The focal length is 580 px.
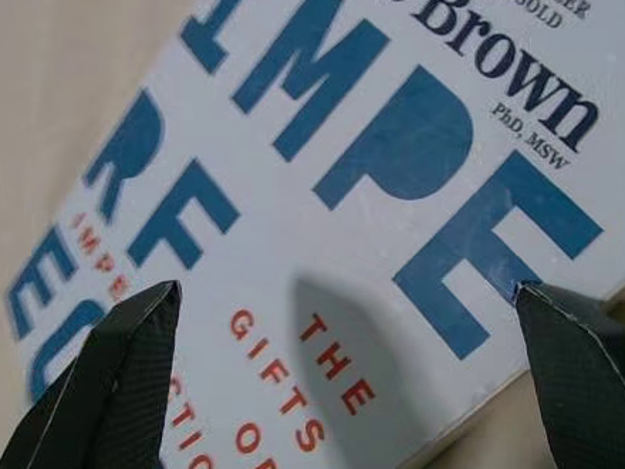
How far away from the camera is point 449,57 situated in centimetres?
12.3

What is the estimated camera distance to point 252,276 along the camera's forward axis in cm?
14.6

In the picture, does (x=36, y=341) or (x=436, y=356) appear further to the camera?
(x=36, y=341)

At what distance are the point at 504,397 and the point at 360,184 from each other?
0.178 feet

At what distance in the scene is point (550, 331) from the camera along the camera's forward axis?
0.298 feet

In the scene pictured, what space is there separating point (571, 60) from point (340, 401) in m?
0.083

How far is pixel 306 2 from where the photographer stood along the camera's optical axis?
149mm

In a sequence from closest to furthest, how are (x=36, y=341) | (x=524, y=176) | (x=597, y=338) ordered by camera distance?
(x=597, y=338), (x=524, y=176), (x=36, y=341)

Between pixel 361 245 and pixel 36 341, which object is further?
pixel 36 341

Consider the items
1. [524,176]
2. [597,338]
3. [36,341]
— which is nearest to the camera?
[597,338]

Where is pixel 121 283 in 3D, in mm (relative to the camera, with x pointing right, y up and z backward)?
(-60, -15, -180)

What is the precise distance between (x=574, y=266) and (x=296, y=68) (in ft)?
0.273

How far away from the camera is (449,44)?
12.3 cm

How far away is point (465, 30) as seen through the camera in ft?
0.398

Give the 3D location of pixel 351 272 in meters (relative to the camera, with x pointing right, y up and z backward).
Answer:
(0.009, -0.008, -0.129)

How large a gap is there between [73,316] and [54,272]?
23 millimetres

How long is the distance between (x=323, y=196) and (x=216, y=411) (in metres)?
0.061

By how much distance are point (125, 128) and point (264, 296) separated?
0.302 feet

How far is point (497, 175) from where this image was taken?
0.370 feet

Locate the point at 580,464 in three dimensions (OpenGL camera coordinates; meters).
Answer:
(0.039, -0.034, -0.084)

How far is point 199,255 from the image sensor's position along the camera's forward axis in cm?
15.8

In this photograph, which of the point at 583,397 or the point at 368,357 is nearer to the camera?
the point at 583,397

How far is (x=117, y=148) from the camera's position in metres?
0.198
